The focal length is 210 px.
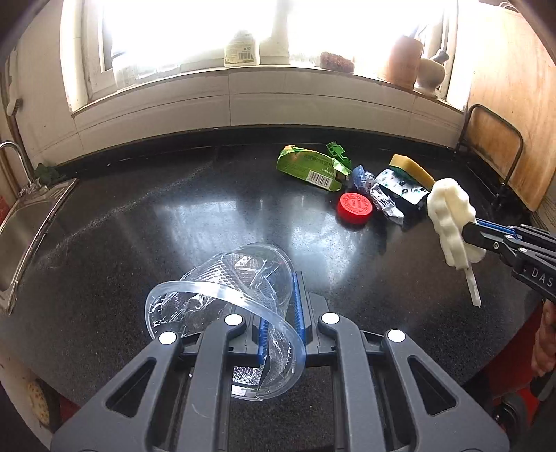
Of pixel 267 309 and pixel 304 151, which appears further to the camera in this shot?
pixel 304 151

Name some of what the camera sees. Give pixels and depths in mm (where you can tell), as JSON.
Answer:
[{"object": "sink", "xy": [21, 229]}, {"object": "red lid", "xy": [354, 205], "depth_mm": 291}, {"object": "crushed clear plastic cup", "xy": [236, 296]}]

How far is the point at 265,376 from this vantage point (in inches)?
3.16

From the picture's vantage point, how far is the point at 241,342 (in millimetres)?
69

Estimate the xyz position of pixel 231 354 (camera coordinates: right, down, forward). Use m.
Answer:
(-0.016, 0.044, 0.063)

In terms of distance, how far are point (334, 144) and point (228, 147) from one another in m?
0.228

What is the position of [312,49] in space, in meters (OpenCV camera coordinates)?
(0.073, -0.392, 0.352)

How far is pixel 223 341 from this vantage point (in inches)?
2.54

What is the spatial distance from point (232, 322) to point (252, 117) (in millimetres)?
446

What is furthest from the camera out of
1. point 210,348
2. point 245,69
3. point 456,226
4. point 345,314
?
point 245,69

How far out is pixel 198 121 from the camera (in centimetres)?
41.3

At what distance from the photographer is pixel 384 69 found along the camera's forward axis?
1.199ft

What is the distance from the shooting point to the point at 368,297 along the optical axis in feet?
0.696

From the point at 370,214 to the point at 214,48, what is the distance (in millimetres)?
483

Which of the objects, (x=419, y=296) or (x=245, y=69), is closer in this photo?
(x=419, y=296)

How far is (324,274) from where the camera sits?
233mm

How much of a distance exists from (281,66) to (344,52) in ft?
0.504

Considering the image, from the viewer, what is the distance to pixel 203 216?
29.2 cm
